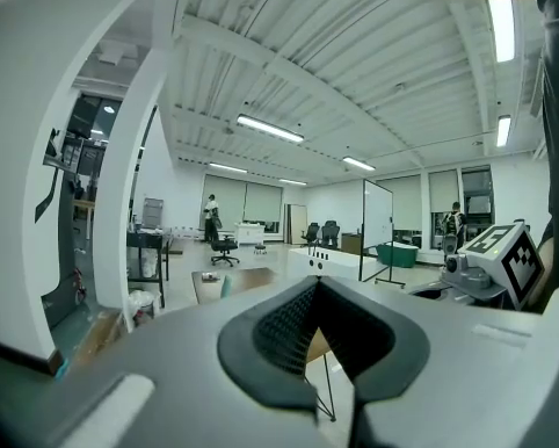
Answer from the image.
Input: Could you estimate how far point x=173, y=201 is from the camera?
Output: 5.09m.
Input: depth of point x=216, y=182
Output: 5.37m.
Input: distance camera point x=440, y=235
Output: 3.40m.
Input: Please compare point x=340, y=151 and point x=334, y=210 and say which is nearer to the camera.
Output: Point x=340, y=151.
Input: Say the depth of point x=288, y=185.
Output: 5.96m.
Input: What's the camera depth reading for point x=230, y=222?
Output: 5.67m.
